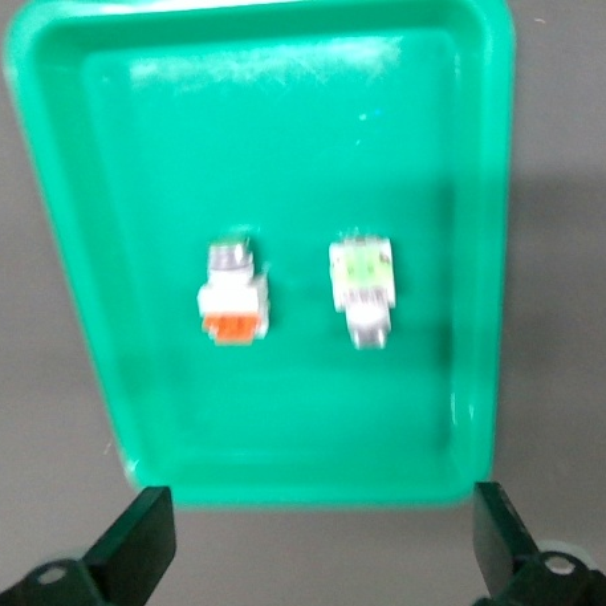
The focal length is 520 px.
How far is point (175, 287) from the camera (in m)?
0.345
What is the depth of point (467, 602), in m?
0.458
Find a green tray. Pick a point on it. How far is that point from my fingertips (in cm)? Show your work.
Where the fingertips would meet: pixel (325, 518), depth ≈ 16.4 cm
Green tray: pixel (299, 125), depth ≈ 29.9 cm
Ahead = object depth - fingertip depth = 29.9 - 16.4 = 13.5 cm
Right of the fingertips ≈ -2.4 cm
Down from the fingertips ≈ -17.8 cm
Straight-line distance = sqrt(ahead^2 + right^2 + down^2) = sqrt(13.5^2 + (-2.4)^2 + (-17.8)^2) = 22.5 cm
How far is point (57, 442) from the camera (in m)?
0.405
